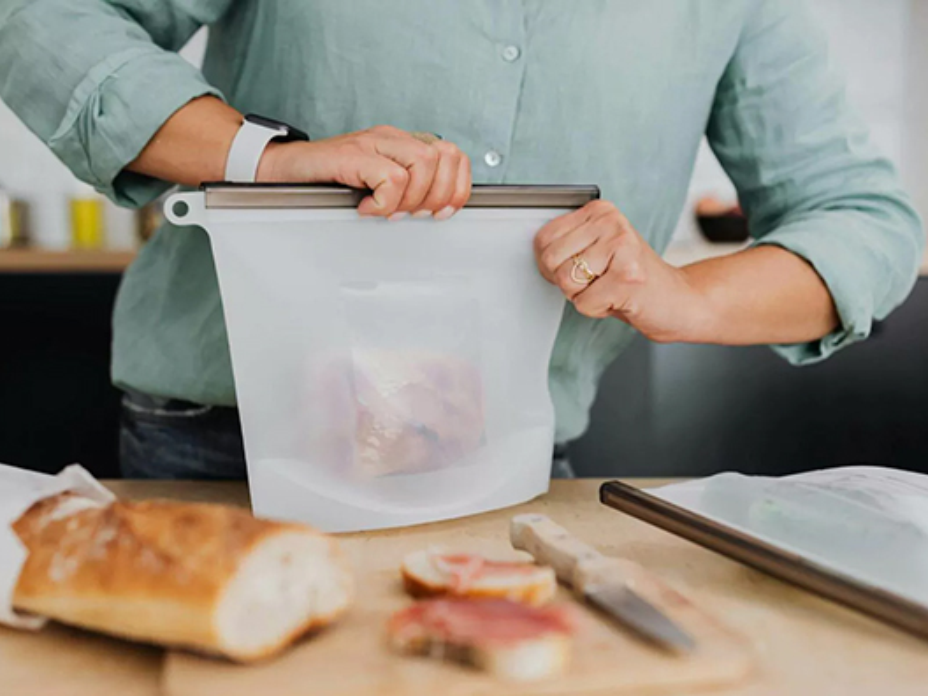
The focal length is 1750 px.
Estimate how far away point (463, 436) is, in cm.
113.3
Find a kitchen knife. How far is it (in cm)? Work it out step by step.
Pixel: (596, 579)
Opposite edges: (514, 517), (691, 651)
Size in pixels = sqrt((691 - 514)^2 + (651 - 517)^2) = 222 px
Physical size: about 12.2 cm
Distance from the camera = focal length * physical size / size in pixels = 1750 * 12.2 / 222 = 96.2 cm
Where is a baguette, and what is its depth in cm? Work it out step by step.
Pixel: (178, 575)
Opposite edges: (27, 558), (350, 596)
Size in pixels = sqrt((350 - 27)^2 + (596 - 558)^2) = 325 px
Physical size: about 16.8 cm
Distance from the camera = focal length * physical size / size in pixels = 1750 * 16.8 / 325 = 90.5 cm
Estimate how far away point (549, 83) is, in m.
1.27
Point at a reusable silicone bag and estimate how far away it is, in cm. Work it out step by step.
Pixel: (387, 350)
Opposite edges: (173, 195), (549, 480)
Size in pixels = sqrt((549 - 173)^2 + (480 - 195)^2) = 472 px
Physical size: about 29.7 cm
Distance from the camera = focal length * physical size / size in pixels = 1750 * 29.7 / 472 = 110.1 cm
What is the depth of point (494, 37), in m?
1.24
